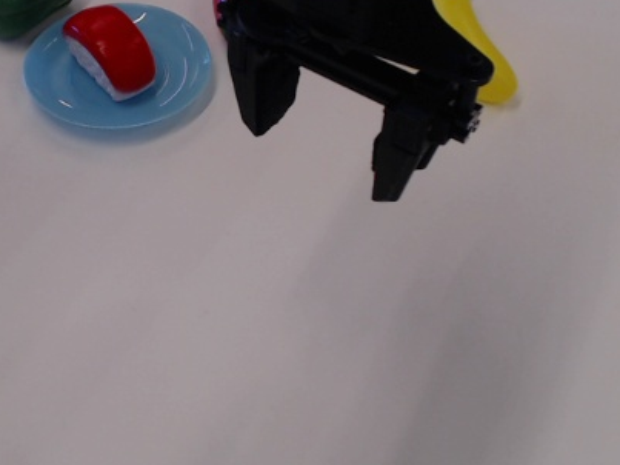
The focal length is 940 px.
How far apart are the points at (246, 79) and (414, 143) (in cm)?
6.7
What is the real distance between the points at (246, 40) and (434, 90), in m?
0.067
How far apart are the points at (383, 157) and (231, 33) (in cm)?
6.7
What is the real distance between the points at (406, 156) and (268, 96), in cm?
6.4
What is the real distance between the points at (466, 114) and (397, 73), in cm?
2.7
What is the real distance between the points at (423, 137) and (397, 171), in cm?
2.1
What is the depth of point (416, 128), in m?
0.295
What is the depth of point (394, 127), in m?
0.301
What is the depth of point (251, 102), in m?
0.344
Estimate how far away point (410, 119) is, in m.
0.295
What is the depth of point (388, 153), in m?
0.311
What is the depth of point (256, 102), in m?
0.343
